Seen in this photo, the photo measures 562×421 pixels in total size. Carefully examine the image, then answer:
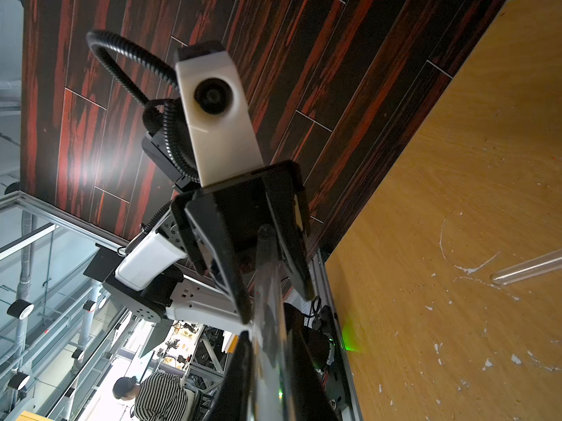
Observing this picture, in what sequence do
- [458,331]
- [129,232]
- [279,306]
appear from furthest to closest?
[129,232] > [458,331] > [279,306]

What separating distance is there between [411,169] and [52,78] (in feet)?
3.074

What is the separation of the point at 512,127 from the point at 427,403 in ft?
1.185

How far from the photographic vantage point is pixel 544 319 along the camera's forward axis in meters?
0.237

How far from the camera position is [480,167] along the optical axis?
0.369 meters

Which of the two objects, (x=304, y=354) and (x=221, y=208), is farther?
(x=221, y=208)

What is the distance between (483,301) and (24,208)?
3.913ft

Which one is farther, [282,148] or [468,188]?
[282,148]

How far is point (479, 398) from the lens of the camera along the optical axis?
0.255 metres

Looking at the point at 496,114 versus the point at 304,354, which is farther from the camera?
the point at 496,114

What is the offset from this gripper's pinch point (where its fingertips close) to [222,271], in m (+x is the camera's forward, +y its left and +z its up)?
(0.043, 0.029, 0.016)

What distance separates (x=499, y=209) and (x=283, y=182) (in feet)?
1.046

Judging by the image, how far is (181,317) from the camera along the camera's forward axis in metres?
0.418

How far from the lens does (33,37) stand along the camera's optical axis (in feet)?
1.841

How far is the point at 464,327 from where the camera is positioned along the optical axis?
0.968ft

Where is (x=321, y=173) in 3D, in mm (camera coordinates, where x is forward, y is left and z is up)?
(688, -114, 100)

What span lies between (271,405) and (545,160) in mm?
400

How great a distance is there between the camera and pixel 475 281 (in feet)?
1.007

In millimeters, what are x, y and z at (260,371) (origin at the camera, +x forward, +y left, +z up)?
(72, 7, -46)

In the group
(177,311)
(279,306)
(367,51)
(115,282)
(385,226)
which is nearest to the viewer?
(279,306)

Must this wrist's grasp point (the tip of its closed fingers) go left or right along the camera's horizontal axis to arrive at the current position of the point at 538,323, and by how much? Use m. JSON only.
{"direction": "right", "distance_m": 0.248}

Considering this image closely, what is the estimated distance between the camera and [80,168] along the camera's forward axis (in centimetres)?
70.1

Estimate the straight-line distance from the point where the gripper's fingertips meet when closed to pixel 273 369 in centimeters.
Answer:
2.4

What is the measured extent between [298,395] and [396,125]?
682 mm

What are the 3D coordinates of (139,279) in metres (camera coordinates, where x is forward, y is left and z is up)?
(0.369, 0.230, -0.104)

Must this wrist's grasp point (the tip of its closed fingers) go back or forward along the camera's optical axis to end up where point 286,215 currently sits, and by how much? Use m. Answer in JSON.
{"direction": "forward", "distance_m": 0.056}

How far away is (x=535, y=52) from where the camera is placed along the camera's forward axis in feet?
1.210
